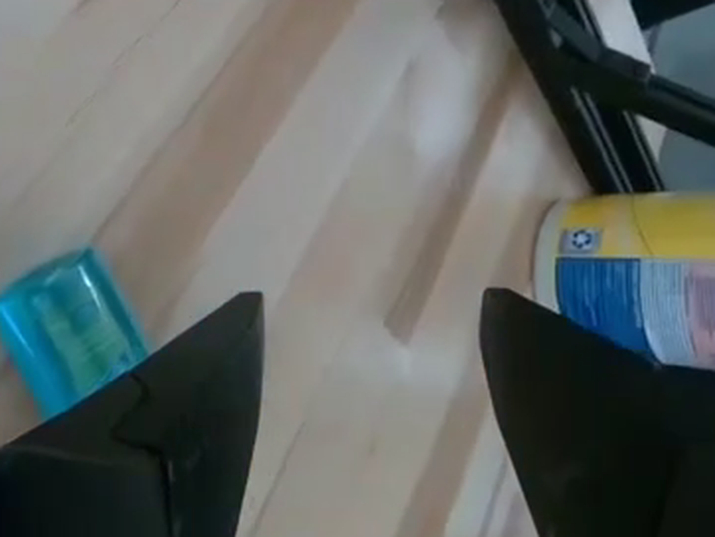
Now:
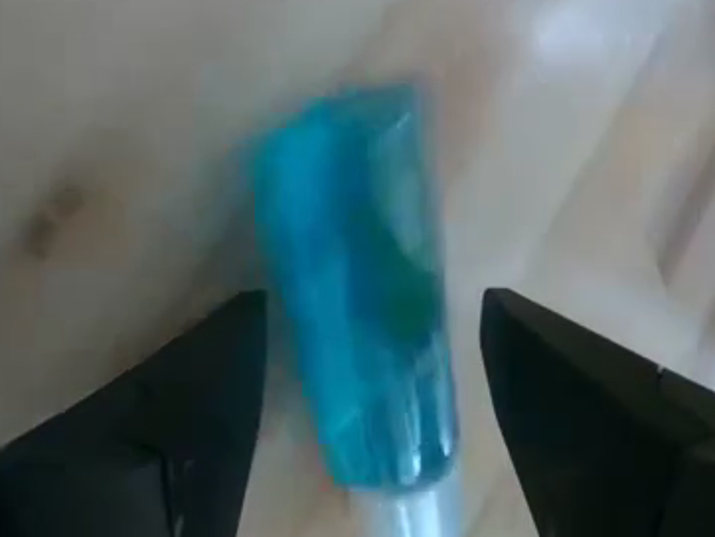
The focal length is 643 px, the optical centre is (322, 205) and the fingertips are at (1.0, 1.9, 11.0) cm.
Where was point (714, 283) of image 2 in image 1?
[461, 338]
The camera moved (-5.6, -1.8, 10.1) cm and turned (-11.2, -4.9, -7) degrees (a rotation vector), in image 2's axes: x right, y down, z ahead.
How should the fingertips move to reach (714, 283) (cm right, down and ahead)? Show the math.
In image 1: (461, 338)
Lens distortion: small
Without the rotation = (461, 338) rotated by (11.2, 4.9, 7) degrees = (506, 231)
Parallax in x = 506 - 714 = -208 px
Pixels from centre = 506 - 322 = 184 px
Depth = (focal length * move right - pixels from centre * move ahead) / parallax = (643 * (-5.6) - 184 * 10.1) / (-208) = (-3600.8 - 1858.4) / (-208) = -5459.2 / (-208) = 26.2 cm
Right of the camera ≈ 16.2 cm
Down from the camera ≈ 3.2 cm
Offset = (right, down, depth) - fingertips = (16.2, 3.2, 26.2) - (1.0, 1.9, 11.0) = (15.2, 1.3, 15.2) cm
Between the fingers? no
